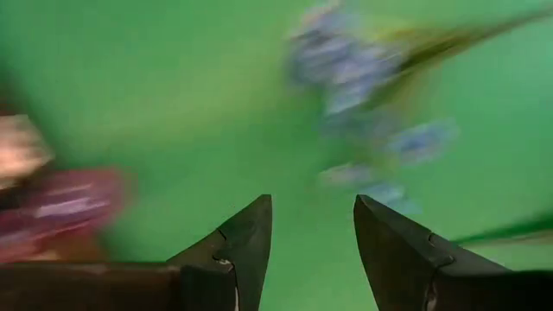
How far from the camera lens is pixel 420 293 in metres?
0.060

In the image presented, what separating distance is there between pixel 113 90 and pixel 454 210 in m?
0.350

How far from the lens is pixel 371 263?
86 mm

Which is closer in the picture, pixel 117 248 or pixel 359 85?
pixel 359 85

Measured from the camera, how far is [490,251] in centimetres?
28.2

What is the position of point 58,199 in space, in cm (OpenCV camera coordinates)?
(-20.8, 3.9, 26.1)

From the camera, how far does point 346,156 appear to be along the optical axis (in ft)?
0.872

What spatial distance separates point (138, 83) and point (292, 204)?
187mm

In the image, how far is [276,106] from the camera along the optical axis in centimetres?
25.8

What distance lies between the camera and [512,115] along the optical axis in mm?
249

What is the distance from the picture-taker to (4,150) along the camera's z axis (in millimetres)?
263

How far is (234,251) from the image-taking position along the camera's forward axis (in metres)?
0.062

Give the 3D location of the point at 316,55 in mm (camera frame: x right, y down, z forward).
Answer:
(33, -90, 245)

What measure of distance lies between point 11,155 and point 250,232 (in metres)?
0.315

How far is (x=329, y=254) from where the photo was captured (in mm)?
293

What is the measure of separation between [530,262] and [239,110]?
33.1 centimetres

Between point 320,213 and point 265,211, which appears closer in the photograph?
point 265,211

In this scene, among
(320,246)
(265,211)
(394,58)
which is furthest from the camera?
(320,246)

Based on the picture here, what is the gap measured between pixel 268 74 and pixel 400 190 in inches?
6.61

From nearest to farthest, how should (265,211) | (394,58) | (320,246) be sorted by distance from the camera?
(265,211) → (394,58) → (320,246)

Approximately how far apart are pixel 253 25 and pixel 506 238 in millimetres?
320

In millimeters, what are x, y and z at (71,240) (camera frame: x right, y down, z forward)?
(-217, 86, 289)

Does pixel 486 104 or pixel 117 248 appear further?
pixel 117 248
